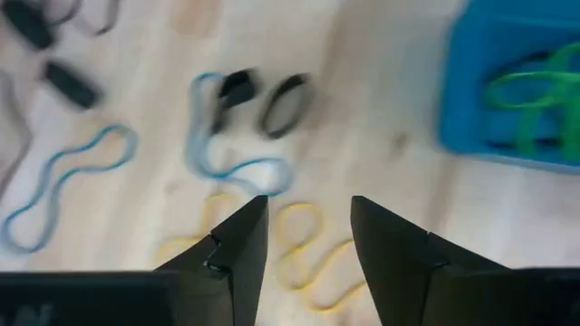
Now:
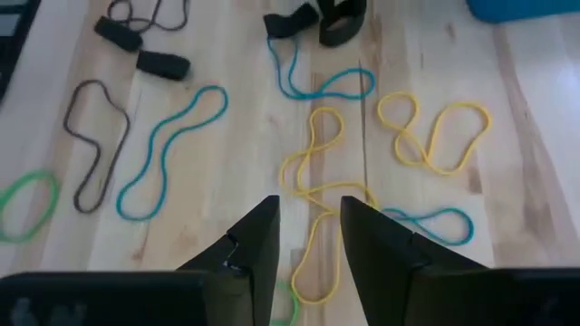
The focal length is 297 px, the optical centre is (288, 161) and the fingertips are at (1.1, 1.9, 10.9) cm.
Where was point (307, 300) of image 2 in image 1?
out of view
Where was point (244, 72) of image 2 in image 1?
[158, 122]
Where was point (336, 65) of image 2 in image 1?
[259, 148]
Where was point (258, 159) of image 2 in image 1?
[146, 226]
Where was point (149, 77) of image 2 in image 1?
[54, 92]
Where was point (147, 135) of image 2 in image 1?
[44, 162]
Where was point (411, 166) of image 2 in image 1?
[290, 289]
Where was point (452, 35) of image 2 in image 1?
[400, 151]
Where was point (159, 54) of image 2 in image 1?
[71, 71]
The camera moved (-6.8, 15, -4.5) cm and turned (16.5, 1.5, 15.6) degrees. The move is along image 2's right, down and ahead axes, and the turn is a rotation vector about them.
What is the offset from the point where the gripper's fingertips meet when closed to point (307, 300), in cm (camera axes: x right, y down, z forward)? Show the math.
Same point in image 1: out of view, so can't triangulate
Depth ≈ 21.0 cm
Right of the camera ≈ 1.4 cm
Down from the camera ≈ 10.0 cm
From the fingertips = (right, down, depth) − fingertips = (1.4, 10.0, 21.0) − (1.1, 1.9, 10.9) = (0.3, 8.1, 10.1) cm
Between the fingers? no
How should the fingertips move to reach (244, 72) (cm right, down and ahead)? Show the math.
Same point in image 1: (158, 122)
Lens distortion: small
With the camera's turn undone = (158, 122) rotated by (-16.5, -1.5, -15.6) degrees = (152, 246)
Parallax in y = 246 − 72 = 174 px
Pixels from centre = 246 − 161 = 85 px
Depth = (focal length × move down − pixels from centre × move ahead) / parallax = (297 × 15 − 85 × (-4.5)) / 174 = (4455 − (-382.5)) / 174 = 4837.5 / 174 = 27.8 cm
Right of the camera = (x − centre x) × depth / focal length = (244 − 288) × 27.8 / 297 = -4.1 cm
Down from the camera = (y − centre y) × depth / focal length = (72 − 161) × 27.8 / 297 = -8.3 cm
From the fingertips = (right, down, depth) − fingertips = (-4.1, -8.3, 27.8) − (1.1, 1.9, 10.9) = (-5.2, -10.2, 16.9) cm
Between the fingers? no
